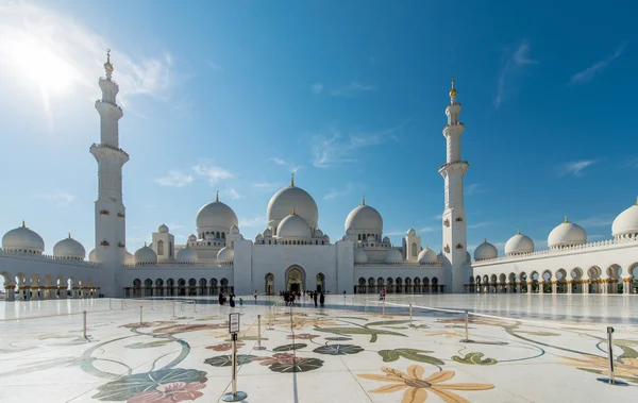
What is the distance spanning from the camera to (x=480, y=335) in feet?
24.4

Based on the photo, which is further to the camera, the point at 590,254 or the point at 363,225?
the point at 363,225

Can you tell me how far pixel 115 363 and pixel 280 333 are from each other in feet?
11.7

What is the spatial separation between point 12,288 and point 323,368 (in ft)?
110

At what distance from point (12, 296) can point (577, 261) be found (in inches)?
1689

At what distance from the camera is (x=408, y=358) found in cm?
543

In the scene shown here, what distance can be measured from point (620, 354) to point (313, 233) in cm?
4250

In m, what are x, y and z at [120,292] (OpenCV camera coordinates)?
(-20.42, 9.42, 39.41)

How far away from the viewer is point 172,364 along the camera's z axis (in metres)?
5.35

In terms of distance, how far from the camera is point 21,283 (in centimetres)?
3038

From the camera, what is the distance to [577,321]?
9688 millimetres

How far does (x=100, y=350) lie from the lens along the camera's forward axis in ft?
21.2

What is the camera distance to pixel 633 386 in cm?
405

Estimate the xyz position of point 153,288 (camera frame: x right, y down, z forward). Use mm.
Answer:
(-17728, 9348, 41031)

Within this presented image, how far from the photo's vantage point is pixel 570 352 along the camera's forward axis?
572 centimetres

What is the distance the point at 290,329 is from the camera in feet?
29.5

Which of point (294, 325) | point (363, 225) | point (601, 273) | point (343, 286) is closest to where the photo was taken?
point (294, 325)

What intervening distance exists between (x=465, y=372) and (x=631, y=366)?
2218 millimetres

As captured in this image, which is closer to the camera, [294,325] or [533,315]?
[294,325]

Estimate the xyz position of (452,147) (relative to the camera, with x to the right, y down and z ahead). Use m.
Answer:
(14.75, -6.00, 42.31)

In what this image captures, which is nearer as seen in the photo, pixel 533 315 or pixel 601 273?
pixel 533 315

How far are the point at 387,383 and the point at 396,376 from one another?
288mm

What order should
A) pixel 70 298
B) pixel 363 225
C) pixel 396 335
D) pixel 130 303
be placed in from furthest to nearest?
pixel 363 225 > pixel 70 298 > pixel 130 303 > pixel 396 335
